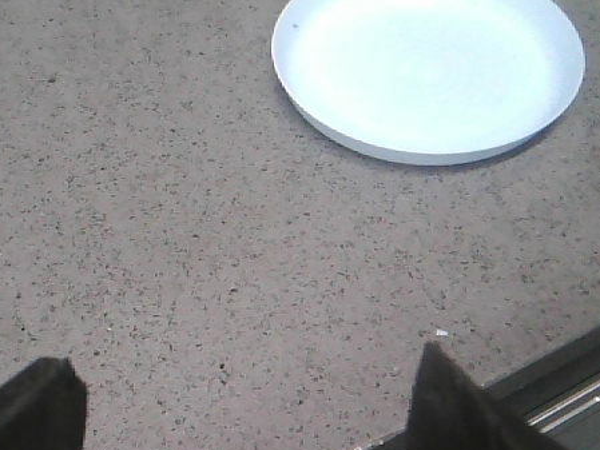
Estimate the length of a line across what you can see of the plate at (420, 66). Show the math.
Real span ~ 17.9 cm
Opposite edges: (274, 66), (584, 66)
Span in the image = 584 - 274 = 310 px
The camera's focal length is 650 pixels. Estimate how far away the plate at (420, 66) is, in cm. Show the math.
Distance from the camera = focal length * real span / span in the image = 650 * 17.9 / 310 = 37.5 cm
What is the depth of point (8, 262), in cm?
34.4
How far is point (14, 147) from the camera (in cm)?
39.2
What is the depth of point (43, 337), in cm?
31.7
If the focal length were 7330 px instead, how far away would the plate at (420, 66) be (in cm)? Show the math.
Distance from the camera = focal length * real span / span in the image = 7330 * 17.9 / 310 = 423.2 cm
